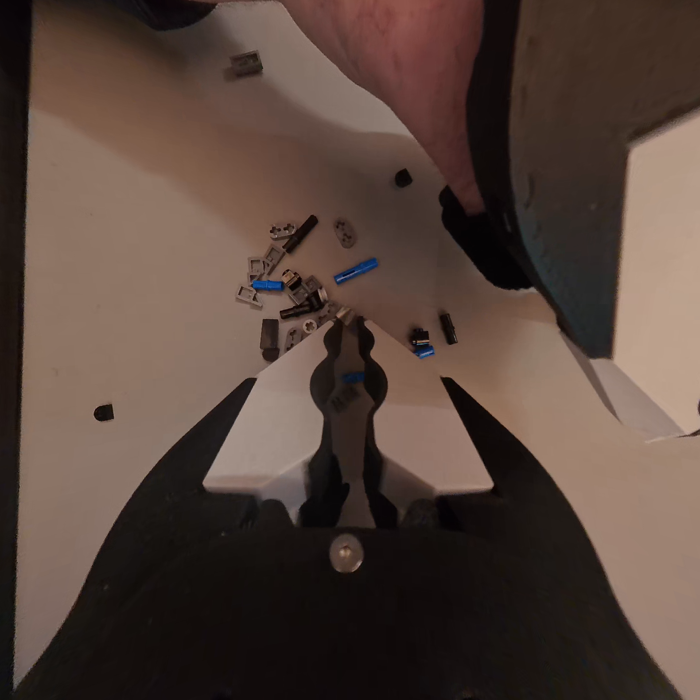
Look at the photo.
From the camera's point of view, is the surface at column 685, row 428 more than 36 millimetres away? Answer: Yep
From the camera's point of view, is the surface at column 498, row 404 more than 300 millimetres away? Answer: Nope
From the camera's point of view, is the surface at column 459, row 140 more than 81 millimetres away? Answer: Nope
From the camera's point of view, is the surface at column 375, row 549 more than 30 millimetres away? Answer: Yep
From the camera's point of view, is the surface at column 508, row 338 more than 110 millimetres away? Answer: Yep
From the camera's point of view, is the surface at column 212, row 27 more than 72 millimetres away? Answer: Yep
